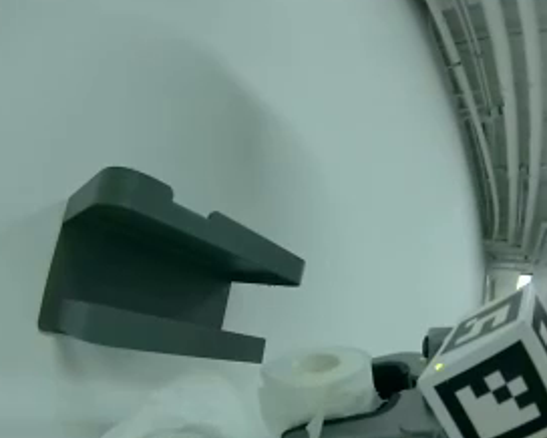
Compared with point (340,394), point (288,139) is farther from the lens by 21 centimeters.
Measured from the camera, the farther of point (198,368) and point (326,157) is point (326,157).
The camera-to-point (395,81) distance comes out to 82 centimeters.
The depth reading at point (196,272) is 27 centimeters.
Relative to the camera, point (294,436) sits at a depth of 18 centimeters.
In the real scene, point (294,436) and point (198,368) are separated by 12 centimeters, point to point.
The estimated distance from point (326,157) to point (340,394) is 36 centimeters.
